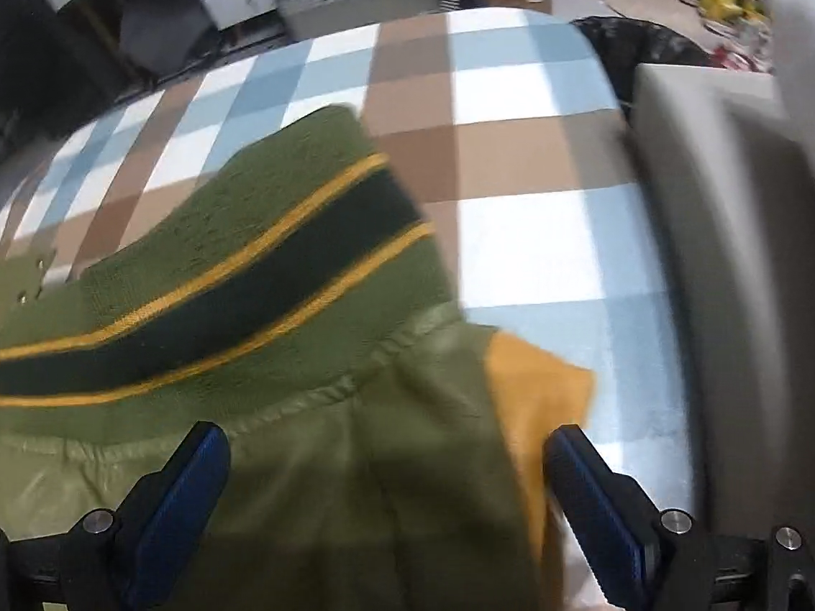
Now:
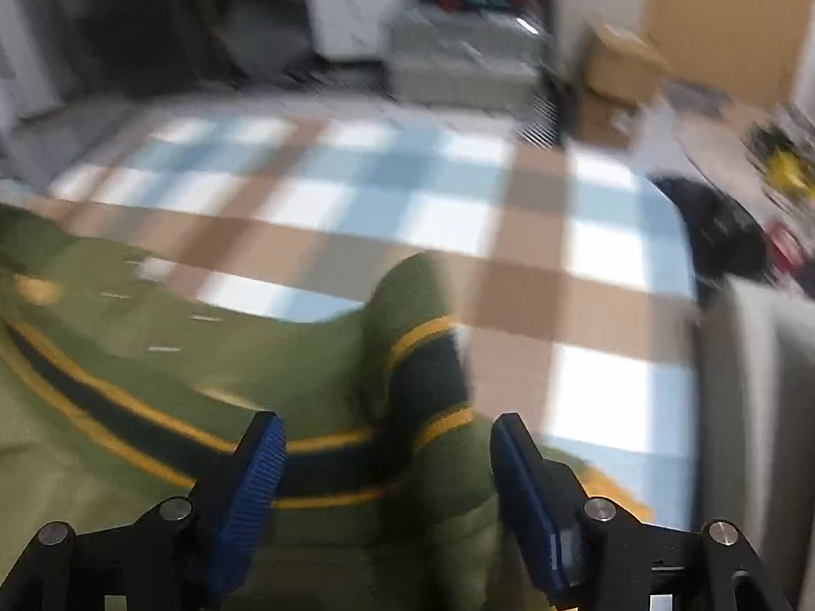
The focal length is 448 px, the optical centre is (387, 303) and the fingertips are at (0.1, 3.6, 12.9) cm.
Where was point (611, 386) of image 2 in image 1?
[537, 228]
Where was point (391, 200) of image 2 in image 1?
[267, 120]
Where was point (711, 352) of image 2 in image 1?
[652, 155]
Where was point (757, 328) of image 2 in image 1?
[698, 106]
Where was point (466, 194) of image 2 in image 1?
[343, 87]
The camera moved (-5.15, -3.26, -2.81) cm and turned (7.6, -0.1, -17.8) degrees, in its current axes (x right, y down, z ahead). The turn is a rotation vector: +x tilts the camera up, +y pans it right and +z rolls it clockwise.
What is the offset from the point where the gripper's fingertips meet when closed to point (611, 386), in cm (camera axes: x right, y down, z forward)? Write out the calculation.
Same point in image 1: (537, 228)
Lens distortion: too large to triangulate
Depth by eye ≈ 22.4 cm
Right of the camera ≈ 12.4 cm
Down from the camera ≈ 4.6 cm
From the fingertips = (right, down, depth) − fingertips = (12.4, 4.6, 22.4) − (0.1, 3.6, 12.9) = (12.3, 1.0, 9.5) cm
Between the fingers? no
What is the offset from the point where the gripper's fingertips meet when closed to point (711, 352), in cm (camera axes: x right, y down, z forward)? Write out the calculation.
Same point in image 1: (652, 155)
Lens distortion: too large to triangulate
Depth by eye ≈ 20.6 cm
Right of the camera ≈ 18.6 cm
Down from the camera ≈ 2.8 cm
From the fingertips = (right, down, depth) − fingertips = (18.6, 2.8, 20.6) − (0.1, 3.6, 12.9) = (18.5, -0.8, 7.7) cm
Between the fingers? no
